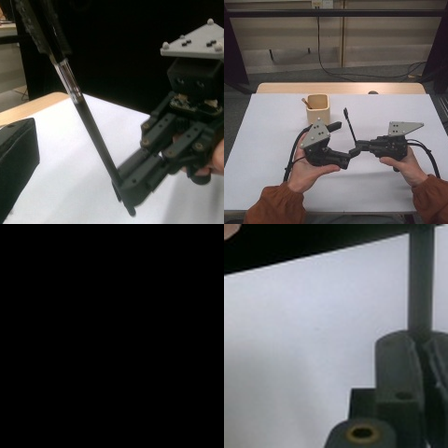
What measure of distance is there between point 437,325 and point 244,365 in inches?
6.55

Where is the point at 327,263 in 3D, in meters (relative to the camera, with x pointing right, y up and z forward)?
(-0.009, 0.087, 0.508)

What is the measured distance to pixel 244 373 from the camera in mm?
352

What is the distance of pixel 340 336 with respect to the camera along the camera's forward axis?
36.7 cm

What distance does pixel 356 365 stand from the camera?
1.073 feet

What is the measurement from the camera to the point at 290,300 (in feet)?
1.463

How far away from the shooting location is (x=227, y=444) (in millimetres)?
287

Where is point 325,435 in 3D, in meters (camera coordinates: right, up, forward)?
(-0.006, -0.064, 0.274)

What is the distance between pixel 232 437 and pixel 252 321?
157 millimetres

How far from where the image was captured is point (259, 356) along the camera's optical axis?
0.369 metres

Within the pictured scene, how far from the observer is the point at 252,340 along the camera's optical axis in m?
0.392

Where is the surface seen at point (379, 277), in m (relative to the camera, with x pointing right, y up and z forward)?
(0.048, 0.063, 0.450)

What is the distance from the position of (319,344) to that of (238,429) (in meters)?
0.103

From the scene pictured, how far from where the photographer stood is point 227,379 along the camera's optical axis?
350 mm

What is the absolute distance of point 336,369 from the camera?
33.0 centimetres

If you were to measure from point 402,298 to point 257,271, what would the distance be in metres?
0.213
